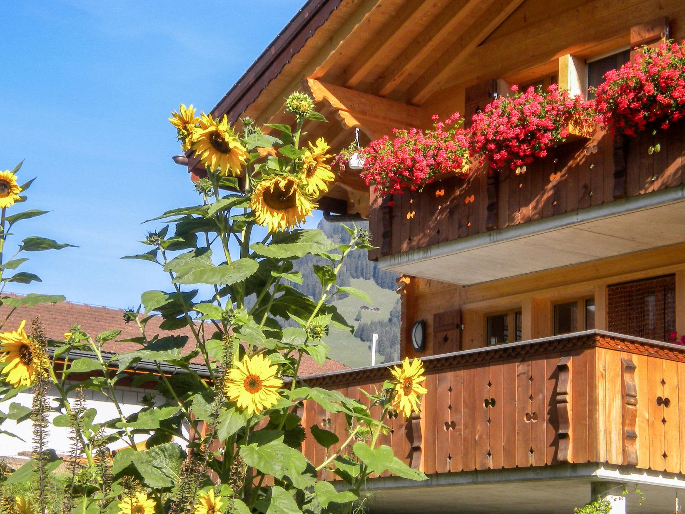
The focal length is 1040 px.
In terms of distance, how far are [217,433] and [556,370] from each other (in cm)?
614

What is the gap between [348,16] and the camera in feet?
42.6

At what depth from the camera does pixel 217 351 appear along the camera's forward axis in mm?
4020

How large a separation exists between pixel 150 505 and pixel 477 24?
1141 centimetres

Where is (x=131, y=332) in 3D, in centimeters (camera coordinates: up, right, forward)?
(-172, -481, 2356)

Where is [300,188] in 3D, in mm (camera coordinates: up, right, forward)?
(279, -174, 4263)

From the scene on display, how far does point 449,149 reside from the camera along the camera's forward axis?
1222 centimetres

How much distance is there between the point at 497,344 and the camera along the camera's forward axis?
44.0 feet

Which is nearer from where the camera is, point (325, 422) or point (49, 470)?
point (49, 470)

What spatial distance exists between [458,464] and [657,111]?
13.0 ft

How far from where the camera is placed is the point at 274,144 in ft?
15.7

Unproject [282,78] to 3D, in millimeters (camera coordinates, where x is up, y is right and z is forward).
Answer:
(2349, -796, 13691)

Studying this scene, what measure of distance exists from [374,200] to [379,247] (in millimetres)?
642

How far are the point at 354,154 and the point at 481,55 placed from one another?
2254 millimetres

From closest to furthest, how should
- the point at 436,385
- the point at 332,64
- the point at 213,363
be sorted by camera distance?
the point at 213,363 < the point at 436,385 < the point at 332,64

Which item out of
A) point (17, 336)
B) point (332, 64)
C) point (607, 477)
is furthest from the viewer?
point (332, 64)

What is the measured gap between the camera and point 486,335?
14420 millimetres

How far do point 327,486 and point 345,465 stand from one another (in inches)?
4.5

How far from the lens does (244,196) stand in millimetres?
4380

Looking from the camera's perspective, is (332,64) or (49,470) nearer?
(49,470)

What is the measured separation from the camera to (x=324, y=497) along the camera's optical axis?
13.4 feet

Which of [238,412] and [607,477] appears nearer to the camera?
[238,412]

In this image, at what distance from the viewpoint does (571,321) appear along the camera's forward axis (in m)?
13.3
